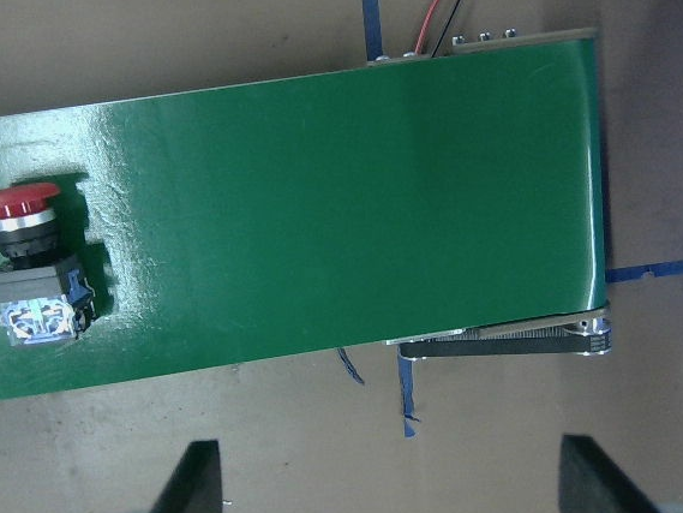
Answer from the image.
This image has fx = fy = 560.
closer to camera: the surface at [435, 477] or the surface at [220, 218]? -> The surface at [220, 218].
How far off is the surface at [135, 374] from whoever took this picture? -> Roughly 31.5 centimeters from the viewpoint.
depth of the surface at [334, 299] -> 31.3 centimeters.
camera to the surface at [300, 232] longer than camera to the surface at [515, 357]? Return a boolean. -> false
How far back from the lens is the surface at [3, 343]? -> Maybe 30.8 centimeters.
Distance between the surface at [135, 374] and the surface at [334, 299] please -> Looks like 11.9 centimeters.
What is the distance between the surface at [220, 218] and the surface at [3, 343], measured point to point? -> Best guess: 13.8 centimeters.
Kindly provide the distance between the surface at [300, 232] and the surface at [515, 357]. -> About 19.7 centimeters, straight-line.
